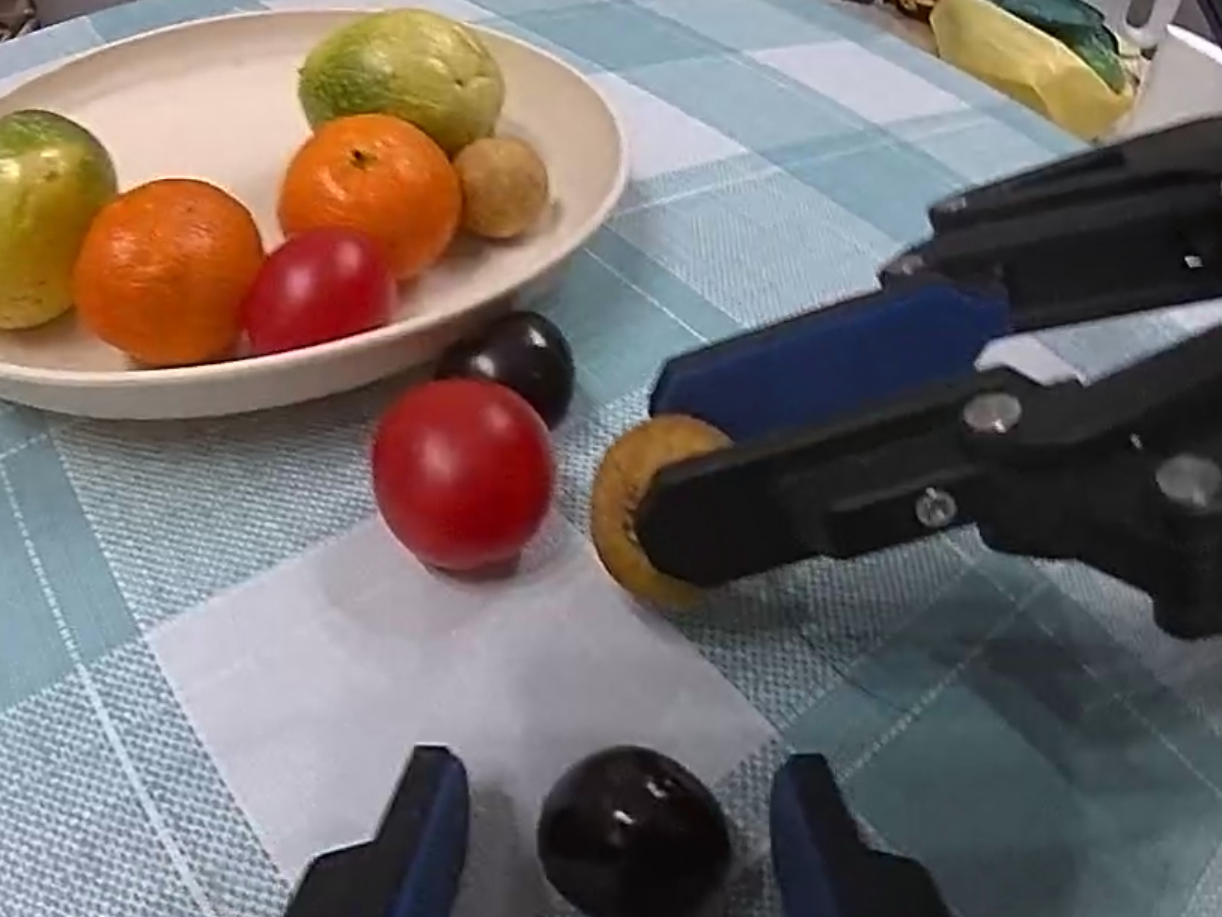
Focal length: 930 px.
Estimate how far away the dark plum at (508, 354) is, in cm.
17.0
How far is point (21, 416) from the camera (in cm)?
16.9
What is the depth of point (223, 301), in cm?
16.3
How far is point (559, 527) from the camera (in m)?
0.170
